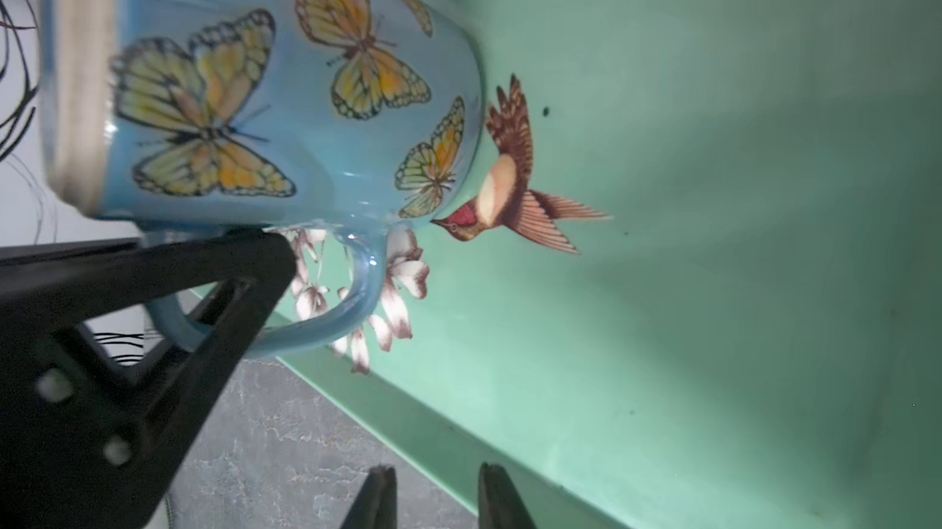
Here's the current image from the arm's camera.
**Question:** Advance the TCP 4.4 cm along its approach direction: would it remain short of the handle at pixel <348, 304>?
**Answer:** yes

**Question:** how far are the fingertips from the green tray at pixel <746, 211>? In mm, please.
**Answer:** about 98 mm

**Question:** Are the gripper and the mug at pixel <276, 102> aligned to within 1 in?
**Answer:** no

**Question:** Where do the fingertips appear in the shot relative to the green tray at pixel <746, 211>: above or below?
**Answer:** below

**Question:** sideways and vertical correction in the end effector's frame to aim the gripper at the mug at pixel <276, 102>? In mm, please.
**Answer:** 39 mm to the left; 75 mm up

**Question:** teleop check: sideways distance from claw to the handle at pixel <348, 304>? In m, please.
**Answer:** 0.034 m to the left

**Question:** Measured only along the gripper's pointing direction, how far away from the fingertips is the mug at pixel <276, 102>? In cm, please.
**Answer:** about 3.9 cm

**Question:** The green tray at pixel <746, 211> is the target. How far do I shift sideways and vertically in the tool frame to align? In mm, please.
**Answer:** 76 mm to the right; 52 mm up

